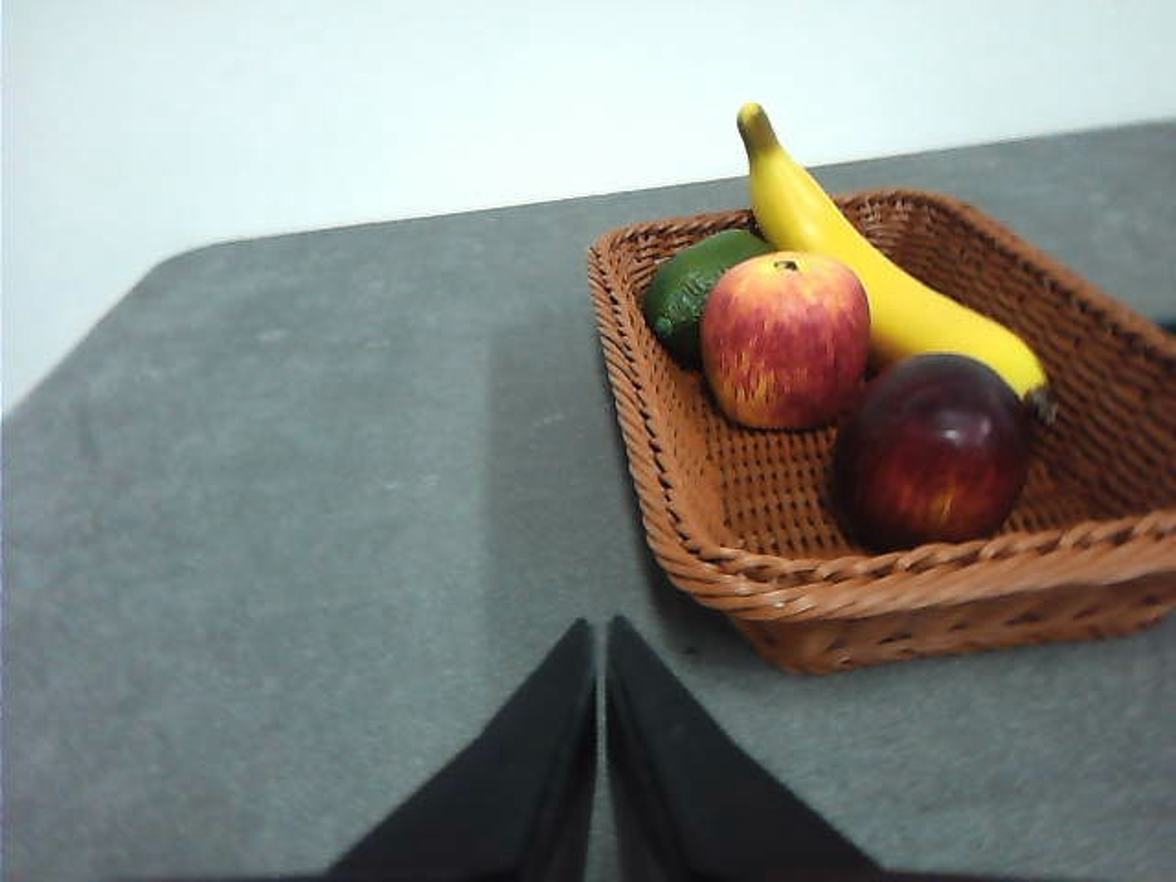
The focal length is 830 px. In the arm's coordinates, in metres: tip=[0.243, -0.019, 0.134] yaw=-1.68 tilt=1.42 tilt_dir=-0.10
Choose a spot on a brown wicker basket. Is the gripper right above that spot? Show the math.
Brown wicker basket: pixel (737, 531)
Where the gripper would land: below the picture
Gap right in the picture ≈ 0.040 m
Gap up in the picture ≈ 0.157 m
Picture right, in the arm's axes = (cos(yaw), sin(yaw)) = (cos(-1.68), sin(-1.68)) = (-0.109, -0.994)
Picture up, in the arm's axes = (-sin(yaw), cos(yaw)) = (0.994, -0.109)
Move = gap right × picture right + gap up × picture up = 0.040 × (-0.109, -0.994) + 0.157 × (0.994, -0.109) = (0.152, -0.057) m
Target = tip + move = (0.243, -0.019) + (0.152, -0.057) = (0.395, -0.076) m
Length of the move = √(0.152² + (-0.057)²) = 0.162 m
Lined up (within 0.02 m)? 0.162 ≥ 0.02, so no
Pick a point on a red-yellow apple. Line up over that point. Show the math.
Red-yellow apple: pixel (785, 339)
Where the gripper would land: below the picture
Gap right in the picture ≈ 0.067 m
Gap up in the picture ≈ 0.207 m
Picture right, in the arm's axes = (cos(yaw), sin(yaw)) = (cos(-1.68), sin(-1.68)) = (-0.109, -0.994)
Picture up, in the arm's axes = (-sin(yaw), cos(yaw)) = (0.994, -0.109)
Move = gap right × picture right + gap up × picture up = 0.067 × (-0.109, -0.994) + 0.207 × (0.994, -0.109) = (0.198, -0.089) m
Target = tip + move = (0.243, -0.019) + (0.198, -0.089) = (0.441, -0.108) m
Length of the move = √(0.198² + (-0.089)²) = 0.217 m
Lined up before the move (within 0.02 m)? 0.217 ≥ 0.02, so no
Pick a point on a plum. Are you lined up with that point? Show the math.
Plum: pixel (930, 451)
Where the gripper would land: below the picture
Gap right in the picture ≈ 0.096 m
Gap up in the picture ≈ 0.128 m
Picture right, in the arm's axes = (cos(yaw), sin(yaw)) = (cos(-1.68), sin(-1.68)) = (-0.109, -0.994)
Picture up, in the arm's axes = (-sin(yaw), cos(yaw)) = (0.994, -0.109)
Move = gap right × picture right + gap up × picture up = 0.096 × (-0.109, -0.994) + 0.128 × (0.994, -0.109) = (0.117, -0.109) m
Target = tip + move = (0.243, -0.019) + (0.117, -0.109) = (0.360, -0.128) m
Length of the move = √(0.117² + (-0.109)²) = 0.160 m
Lined up (within 0.02 m)? 0.160 ≥ 0.02, so no
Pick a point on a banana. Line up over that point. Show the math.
Banana: pixel (882, 274)
Where the gripper would land: below the picture
Gap right in the picture ≈ 0.123 m
Gap up in the picture ≈ 0.272 m
Picture right, in the arm's axes = (cos(yaw), sin(yaw)) = (cos(-1.68), sin(-1.68)) = (-0.109, -0.994)
Picture up, in the arm's axes = (-sin(yaw), cos(yaw)) = (0.994, -0.109)
Move = gap right × picture right + gap up × picture up = 0.123 × (-0.109, -0.994) + 0.272 × (0.994, -0.109) = (0.257, -0.152) m
Target = tip + move = (0.243, -0.019) + (0.257, -0.152) = (0.500, -0.171) m
Length of the move = √(0.257² + (-0.152)²) = 0.299 m
Lined up before the move (within 0.02 m)? 0.299 ≥ 0.02, so no
